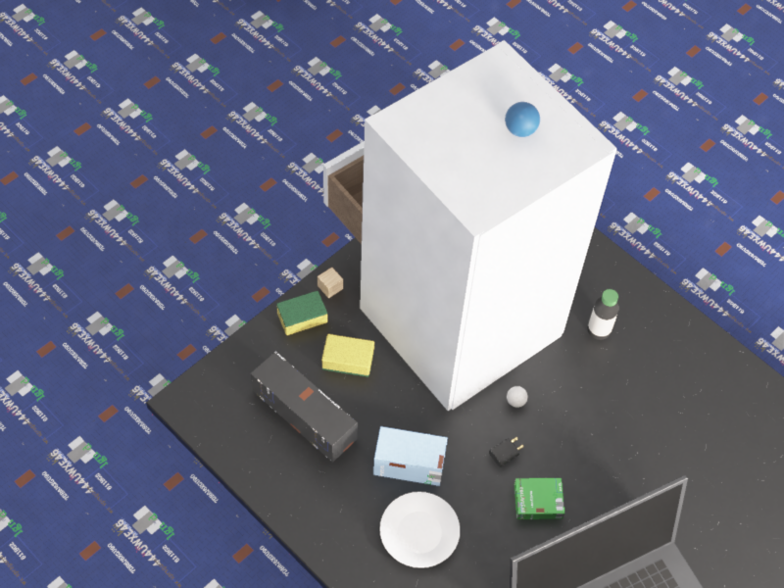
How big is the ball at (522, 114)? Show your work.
Actual size ≈ 5.4 cm
Opposite edges: (522, 102), (522, 136)
Size in the image = 136 − 102 = 34 px
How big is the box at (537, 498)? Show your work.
Actual size ≈ 8.6 cm
Opposite edges: (515, 498), (563, 498)
Size in the image = 563 − 515 = 48 px
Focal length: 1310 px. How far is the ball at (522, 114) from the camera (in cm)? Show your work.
Depth = focal length × actual size / size in the image = 1310 × 5.4 / 34 = 208.1 cm
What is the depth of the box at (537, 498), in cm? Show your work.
Depth = focal length × actual size / size in the image = 1310 × 8.6 / 48 = 234.7 cm
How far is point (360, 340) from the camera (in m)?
2.546
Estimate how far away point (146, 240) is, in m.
3.511
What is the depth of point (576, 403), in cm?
253.5
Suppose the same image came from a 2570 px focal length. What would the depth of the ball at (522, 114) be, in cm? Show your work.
Depth = focal length × actual size / size in the image = 2570 × 5.4 / 34 = 408.2 cm
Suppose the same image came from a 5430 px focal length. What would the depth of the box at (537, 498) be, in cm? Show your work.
Depth = focal length × actual size / size in the image = 5430 × 8.6 / 48 = 972.9 cm
